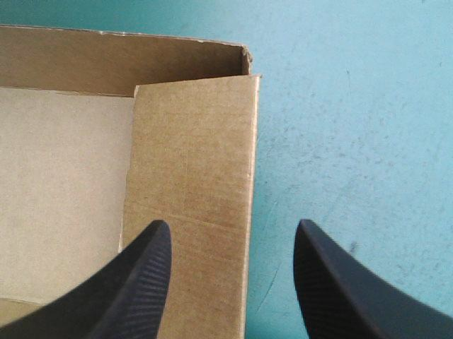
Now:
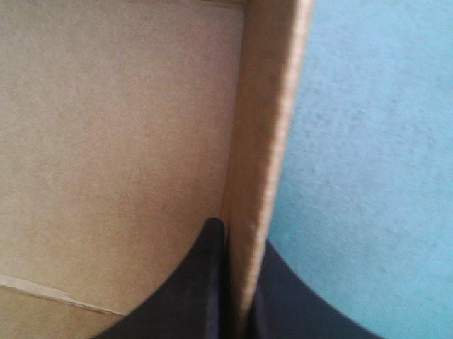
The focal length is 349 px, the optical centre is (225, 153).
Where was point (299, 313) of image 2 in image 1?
on the gripper
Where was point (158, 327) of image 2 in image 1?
on the gripper
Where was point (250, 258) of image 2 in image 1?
on the gripper
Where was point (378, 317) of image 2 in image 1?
out of view
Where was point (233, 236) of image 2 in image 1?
on the gripper
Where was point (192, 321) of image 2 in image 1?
on the gripper
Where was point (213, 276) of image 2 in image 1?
on the gripper
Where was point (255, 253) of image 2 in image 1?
moved
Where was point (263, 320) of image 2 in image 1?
on the gripper
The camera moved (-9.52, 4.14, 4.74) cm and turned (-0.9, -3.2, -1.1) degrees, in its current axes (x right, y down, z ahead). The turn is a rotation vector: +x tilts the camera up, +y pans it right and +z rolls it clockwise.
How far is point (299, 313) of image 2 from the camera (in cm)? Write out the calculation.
Match in image 1: it moves with the camera, so can't triangulate
Depth by eye: about 6.7 cm
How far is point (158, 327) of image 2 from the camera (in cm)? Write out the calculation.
Match in image 1: it moves with the camera, so can't triangulate
Depth by eye: about 6.2 cm
